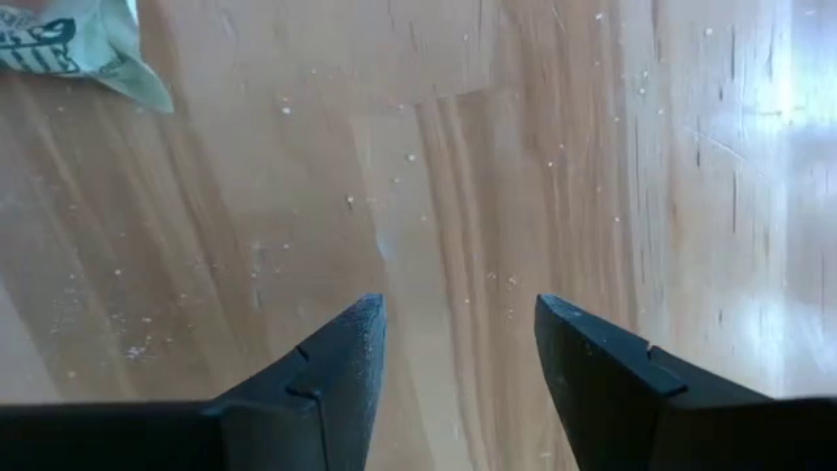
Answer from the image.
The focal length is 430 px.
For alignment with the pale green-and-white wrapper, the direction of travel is left.
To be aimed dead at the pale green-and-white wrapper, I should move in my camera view up.
